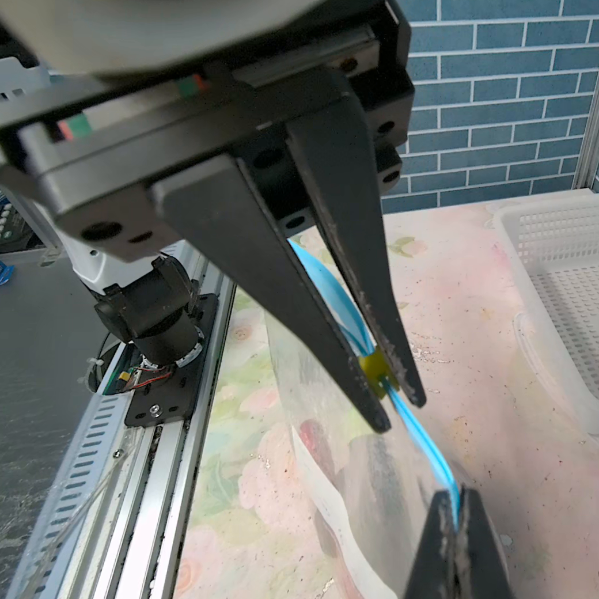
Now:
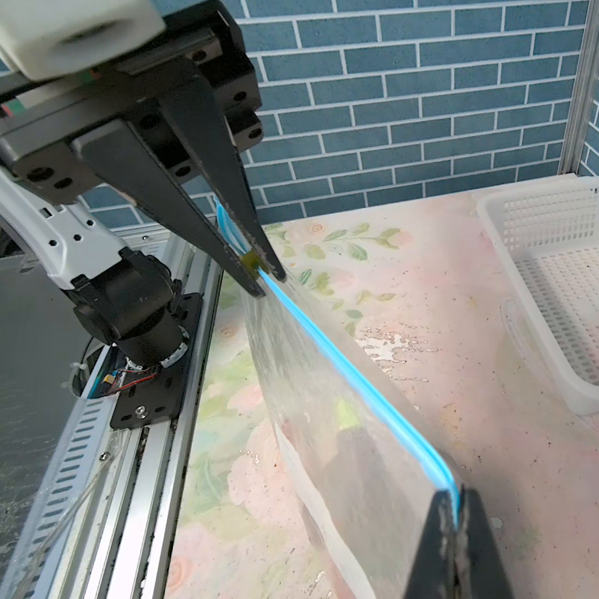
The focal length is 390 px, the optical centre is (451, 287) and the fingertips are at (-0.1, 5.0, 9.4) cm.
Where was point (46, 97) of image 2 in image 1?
[126, 115]
